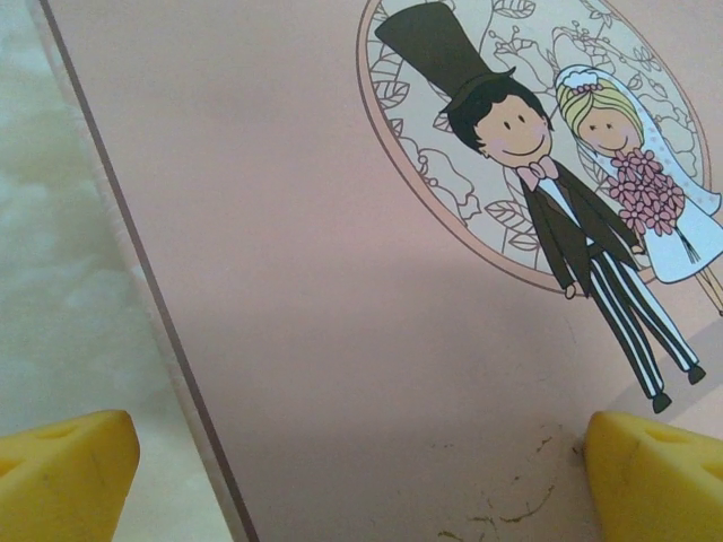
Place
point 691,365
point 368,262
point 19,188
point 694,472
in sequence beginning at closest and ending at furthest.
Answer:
point 694,472 < point 368,262 < point 691,365 < point 19,188

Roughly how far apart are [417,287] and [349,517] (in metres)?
0.04

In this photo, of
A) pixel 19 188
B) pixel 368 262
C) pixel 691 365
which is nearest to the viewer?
pixel 368 262

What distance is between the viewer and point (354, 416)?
0.08m

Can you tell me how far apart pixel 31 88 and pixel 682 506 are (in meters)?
0.23

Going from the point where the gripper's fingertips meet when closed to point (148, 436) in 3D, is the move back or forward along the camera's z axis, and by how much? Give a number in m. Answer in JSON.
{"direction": "forward", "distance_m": 0.052}

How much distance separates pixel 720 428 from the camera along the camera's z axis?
0.359ft

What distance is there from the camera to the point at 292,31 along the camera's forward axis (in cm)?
10.4

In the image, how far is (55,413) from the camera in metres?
0.14

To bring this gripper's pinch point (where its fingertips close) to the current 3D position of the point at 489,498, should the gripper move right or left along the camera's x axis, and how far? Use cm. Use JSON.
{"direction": "right", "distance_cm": 2.6}

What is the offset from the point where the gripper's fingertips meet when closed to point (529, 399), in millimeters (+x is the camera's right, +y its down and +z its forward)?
(36, -8, 0)

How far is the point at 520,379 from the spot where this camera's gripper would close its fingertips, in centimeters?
3.7

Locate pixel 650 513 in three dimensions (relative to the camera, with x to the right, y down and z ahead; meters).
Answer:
(0.050, 0.040, 0.074)

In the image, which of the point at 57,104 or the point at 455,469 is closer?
the point at 455,469

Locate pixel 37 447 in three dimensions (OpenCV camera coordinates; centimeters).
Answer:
(-5.3, 2.9, 7.4)

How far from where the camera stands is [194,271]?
3.15 inches

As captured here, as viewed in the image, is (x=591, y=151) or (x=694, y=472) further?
(x=591, y=151)

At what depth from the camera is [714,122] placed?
0.15 metres

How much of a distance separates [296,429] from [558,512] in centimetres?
5.7

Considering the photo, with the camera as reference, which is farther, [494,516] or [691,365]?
[691,365]

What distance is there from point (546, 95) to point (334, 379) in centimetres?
10.2

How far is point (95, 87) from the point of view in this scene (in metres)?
0.09

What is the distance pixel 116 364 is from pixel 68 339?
0.02 m

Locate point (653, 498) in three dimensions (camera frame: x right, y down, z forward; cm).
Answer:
(5.0, 3.7, 7.3)

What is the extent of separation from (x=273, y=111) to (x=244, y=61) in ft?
0.04

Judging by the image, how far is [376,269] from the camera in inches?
3.62

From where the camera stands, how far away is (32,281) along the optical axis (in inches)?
5.96
